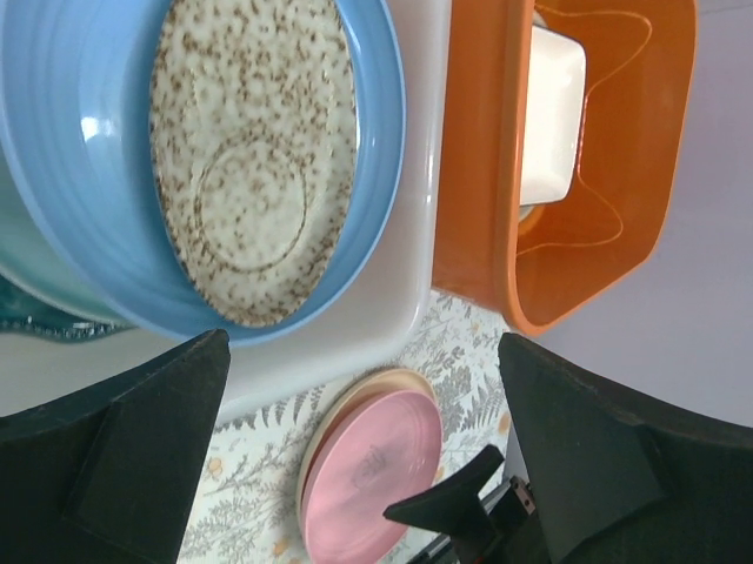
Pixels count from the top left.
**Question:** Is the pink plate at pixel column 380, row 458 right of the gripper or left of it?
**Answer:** From what I can see, right.

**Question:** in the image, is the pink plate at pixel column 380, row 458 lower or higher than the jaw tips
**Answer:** The pink plate at pixel column 380, row 458 is lower in the image.

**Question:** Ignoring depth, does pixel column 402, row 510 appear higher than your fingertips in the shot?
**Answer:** No.

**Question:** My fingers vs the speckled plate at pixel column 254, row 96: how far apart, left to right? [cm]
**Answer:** I'd say 5.1 centimeters left.

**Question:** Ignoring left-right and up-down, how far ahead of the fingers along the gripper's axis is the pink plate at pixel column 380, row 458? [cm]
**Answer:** That'd be 9.1 centimeters.

